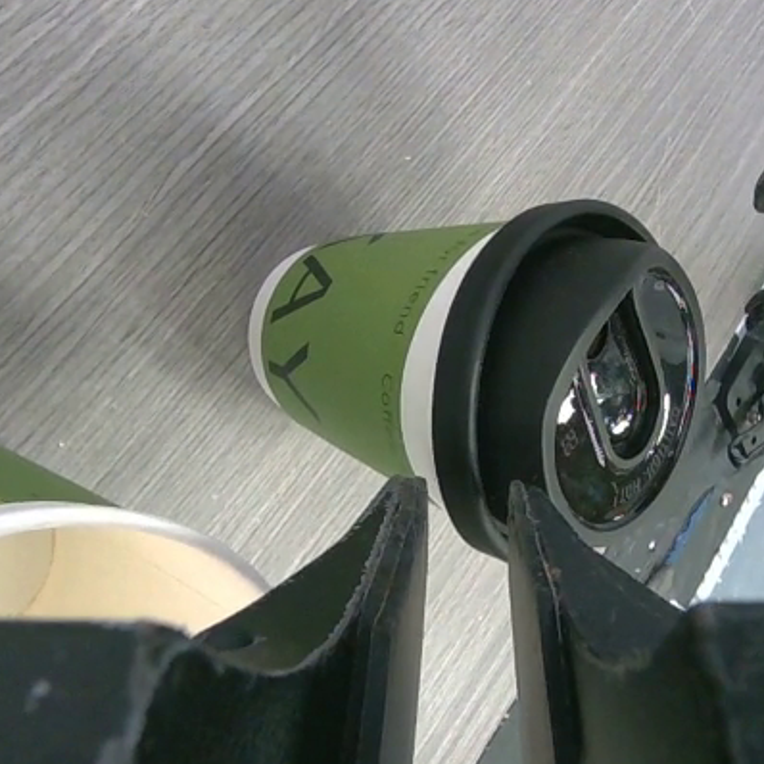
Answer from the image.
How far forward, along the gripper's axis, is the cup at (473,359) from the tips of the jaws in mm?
Approx. 20mm.
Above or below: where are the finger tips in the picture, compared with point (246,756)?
In the picture, the finger tips are above point (246,756).
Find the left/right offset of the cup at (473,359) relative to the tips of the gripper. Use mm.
About 2mm to the right, I think.
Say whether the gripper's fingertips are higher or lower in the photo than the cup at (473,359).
In the photo, the gripper's fingertips appear lower than the cup at (473,359).
